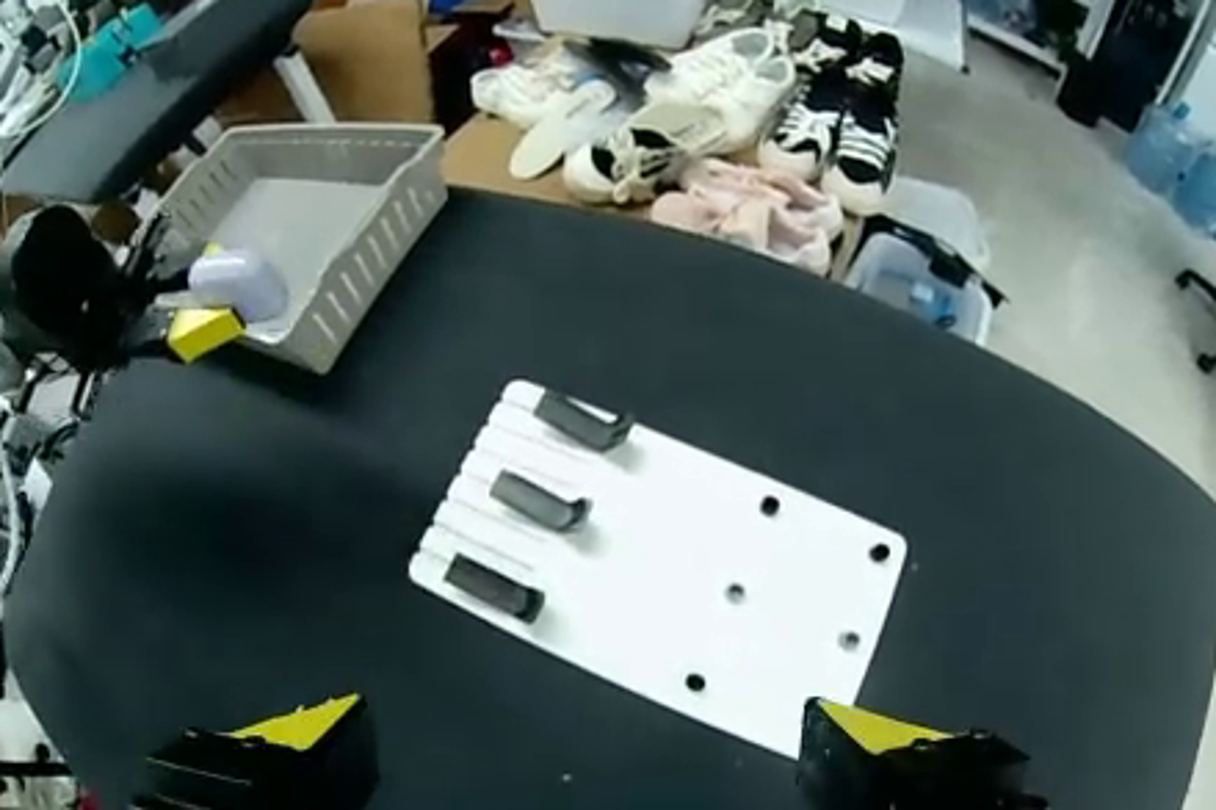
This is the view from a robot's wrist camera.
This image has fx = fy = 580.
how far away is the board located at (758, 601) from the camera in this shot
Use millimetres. 347
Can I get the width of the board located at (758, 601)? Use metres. 0.161
